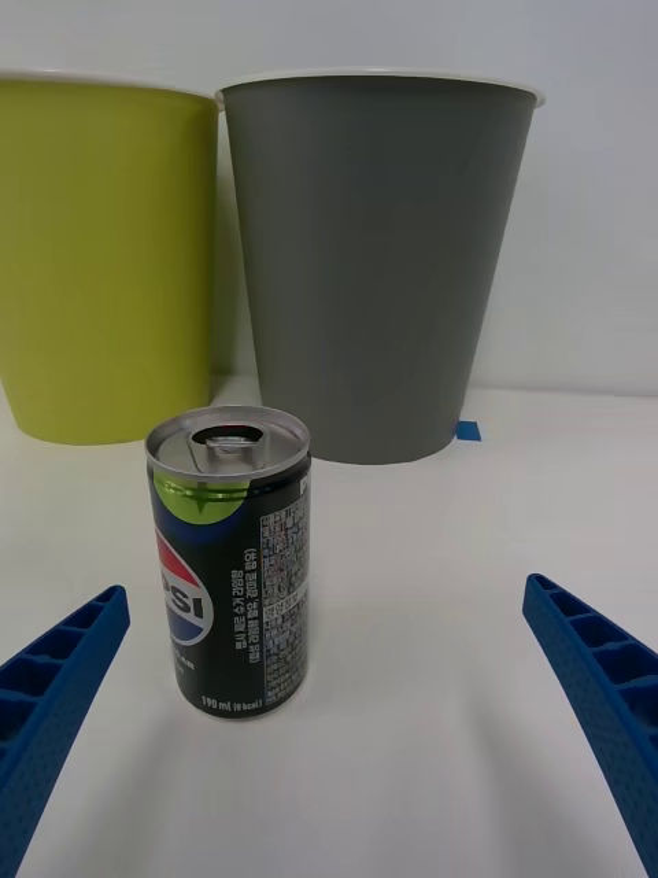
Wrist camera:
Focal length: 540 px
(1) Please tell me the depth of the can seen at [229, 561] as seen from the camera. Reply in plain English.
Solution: That's 16.1 cm.
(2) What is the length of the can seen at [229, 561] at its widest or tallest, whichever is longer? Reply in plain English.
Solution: About 11.1 cm.
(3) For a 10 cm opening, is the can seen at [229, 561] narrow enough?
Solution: Yes.
